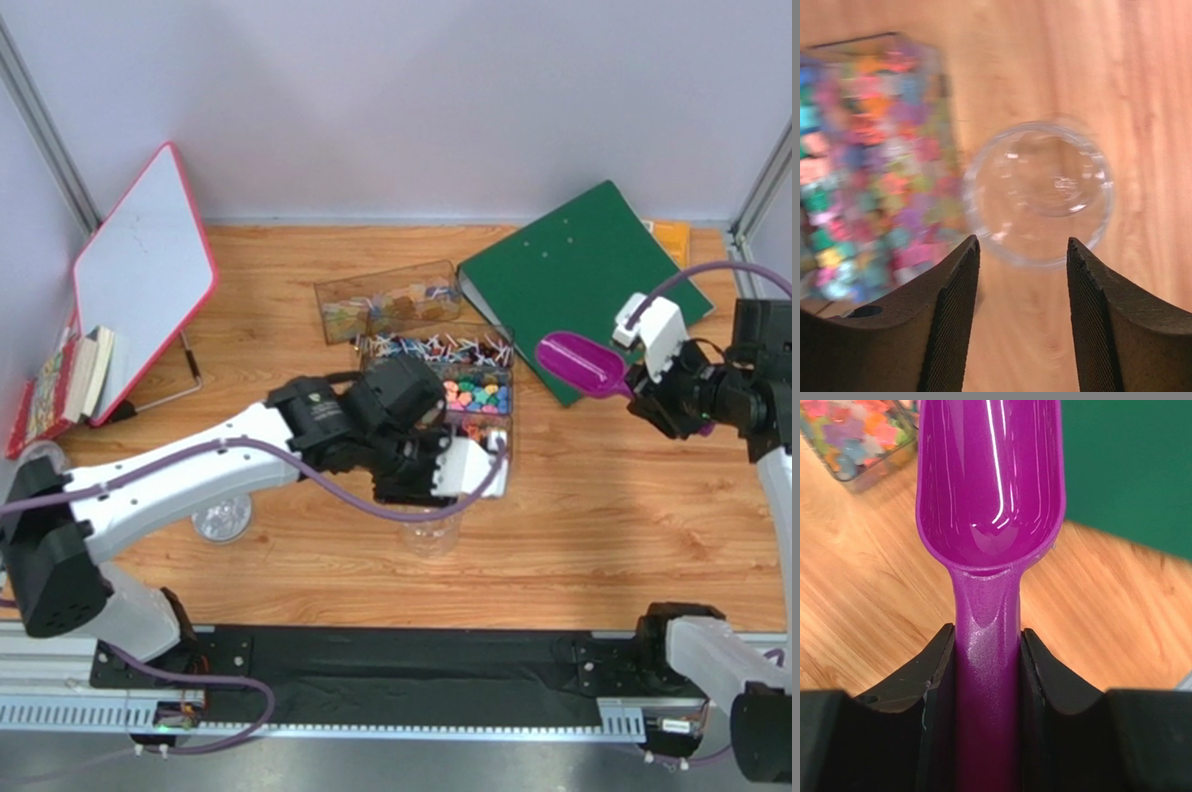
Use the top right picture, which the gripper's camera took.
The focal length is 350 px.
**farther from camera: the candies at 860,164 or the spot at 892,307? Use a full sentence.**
Between the candies at 860,164 and the spot at 892,307, the object deeper in the scene is the candies at 860,164.

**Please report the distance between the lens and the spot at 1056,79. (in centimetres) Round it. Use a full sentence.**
The spot at 1056,79 lies at roughly 27 centimetres from the camera.

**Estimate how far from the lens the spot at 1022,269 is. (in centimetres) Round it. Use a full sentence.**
The camera sees the spot at 1022,269 at a depth of 32 centimetres.

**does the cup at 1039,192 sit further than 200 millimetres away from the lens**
yes

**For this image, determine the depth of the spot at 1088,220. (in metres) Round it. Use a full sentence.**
The distance between the lens and the spot at 1088,220 is 0.29 metres.

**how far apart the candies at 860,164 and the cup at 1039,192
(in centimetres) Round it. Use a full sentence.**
Taking depth into account, the candies at 860,164 and the cup at 1039,192 are 16 centimetres apart.

